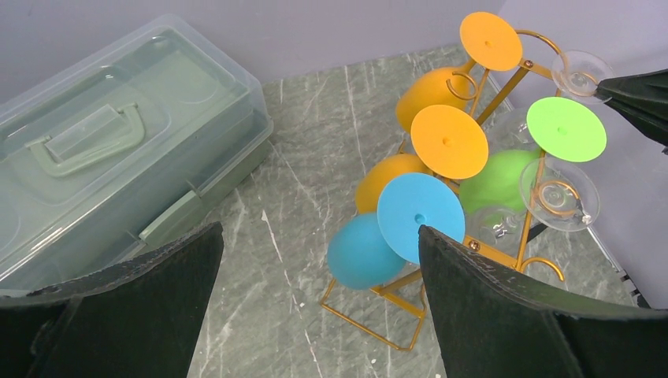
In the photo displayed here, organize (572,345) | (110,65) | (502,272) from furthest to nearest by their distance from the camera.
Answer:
(110,65) → (502,272) → (572,345)

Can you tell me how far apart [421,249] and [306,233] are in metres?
0.467

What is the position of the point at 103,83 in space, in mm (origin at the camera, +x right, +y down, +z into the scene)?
(-288, -135, 422)

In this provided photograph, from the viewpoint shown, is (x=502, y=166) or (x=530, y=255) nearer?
(x=502, y=166)

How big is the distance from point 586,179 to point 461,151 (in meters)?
0.112

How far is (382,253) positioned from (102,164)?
0.328 m

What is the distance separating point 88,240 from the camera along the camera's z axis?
0.386 meters

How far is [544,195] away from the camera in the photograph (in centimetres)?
29.3

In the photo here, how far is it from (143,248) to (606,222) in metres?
0.851

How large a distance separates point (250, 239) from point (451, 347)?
20.06 inches

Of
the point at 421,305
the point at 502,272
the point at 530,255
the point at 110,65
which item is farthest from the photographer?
the point at 530,255

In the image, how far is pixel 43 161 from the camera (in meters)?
0.372

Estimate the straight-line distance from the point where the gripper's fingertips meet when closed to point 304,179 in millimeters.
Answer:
496

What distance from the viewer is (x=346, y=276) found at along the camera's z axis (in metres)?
0.372

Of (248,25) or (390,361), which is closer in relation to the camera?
(390,361)

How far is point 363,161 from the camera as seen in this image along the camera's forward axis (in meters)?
0.676

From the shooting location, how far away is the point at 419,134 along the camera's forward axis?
0.994 feet

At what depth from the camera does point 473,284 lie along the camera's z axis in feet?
0.295

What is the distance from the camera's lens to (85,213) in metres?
0.362

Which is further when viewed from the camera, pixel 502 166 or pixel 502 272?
pixel 502 166

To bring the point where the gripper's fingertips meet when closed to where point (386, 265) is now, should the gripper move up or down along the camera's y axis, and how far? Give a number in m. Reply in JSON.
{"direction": "down", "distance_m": 0.056}

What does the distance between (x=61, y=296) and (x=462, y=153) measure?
0.968 feet

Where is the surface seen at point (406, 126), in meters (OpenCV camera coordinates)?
(0.107, -0.094, 0.491)

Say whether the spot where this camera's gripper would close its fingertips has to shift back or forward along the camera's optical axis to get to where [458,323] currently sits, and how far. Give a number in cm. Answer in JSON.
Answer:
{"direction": "back", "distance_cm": 4.8}

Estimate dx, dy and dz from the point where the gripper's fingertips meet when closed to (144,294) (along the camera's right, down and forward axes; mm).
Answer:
(-43, 10, -61)

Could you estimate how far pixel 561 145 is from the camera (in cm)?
31.6

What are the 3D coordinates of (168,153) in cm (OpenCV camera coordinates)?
(-19.6, -4.5, 40.2)
